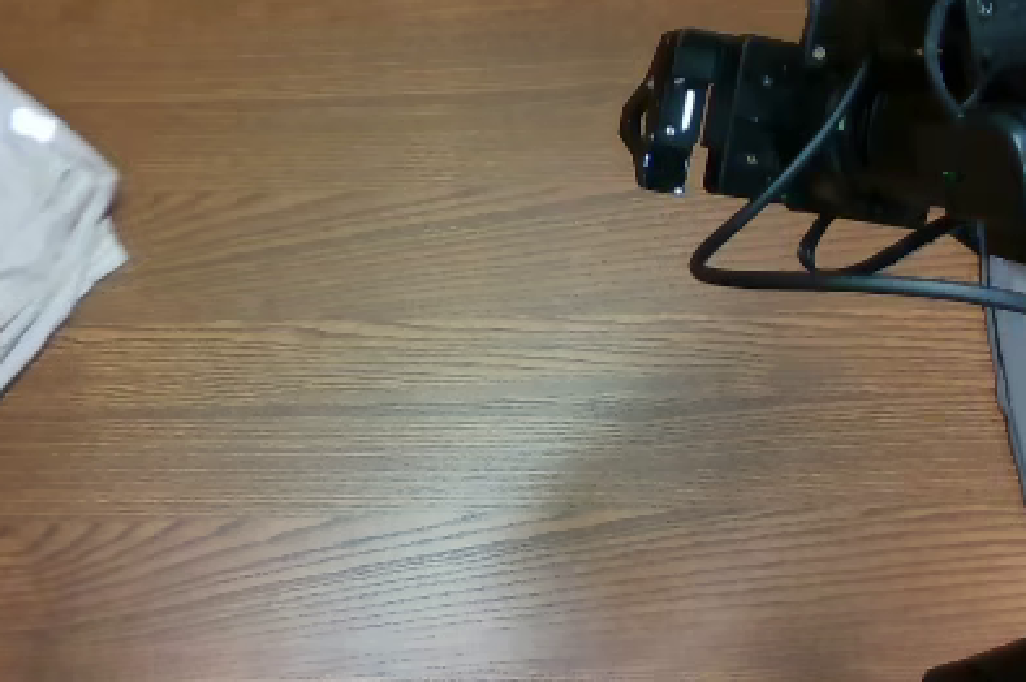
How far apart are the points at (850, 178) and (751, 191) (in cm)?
4.5
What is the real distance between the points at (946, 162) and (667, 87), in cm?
15.2
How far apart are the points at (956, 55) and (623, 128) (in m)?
0.180
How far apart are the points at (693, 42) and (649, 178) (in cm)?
5.9
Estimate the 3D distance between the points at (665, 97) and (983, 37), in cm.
14.5
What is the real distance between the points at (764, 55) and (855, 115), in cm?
5.7
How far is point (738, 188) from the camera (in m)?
0.495
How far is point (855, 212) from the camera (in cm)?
51.3
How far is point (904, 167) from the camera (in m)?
0.429
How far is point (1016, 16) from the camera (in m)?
0.377
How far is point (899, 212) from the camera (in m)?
0.520
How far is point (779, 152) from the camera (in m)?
0.495
